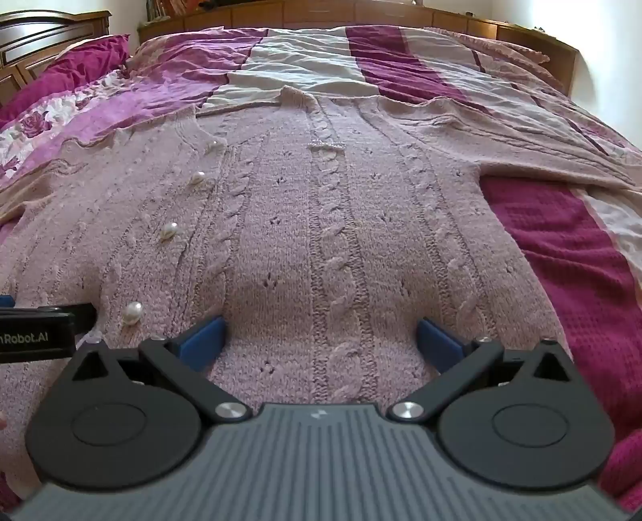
The distance between the camera and the point at (x=513, y=116) comes out to 35.8 cm.
The point at (x=419, y=105) lies at a distance from the point at (x=477, y=28) of about 224.9 cm.
Between the point at (x=80, y=320) and the point at (x=494, y=237), the one lying at greater depth is the point at (x=494, y=237).
The segment joining the point at (x=492, y=42) and the point at (x=513, y=116) has a length of 71.7 cm.
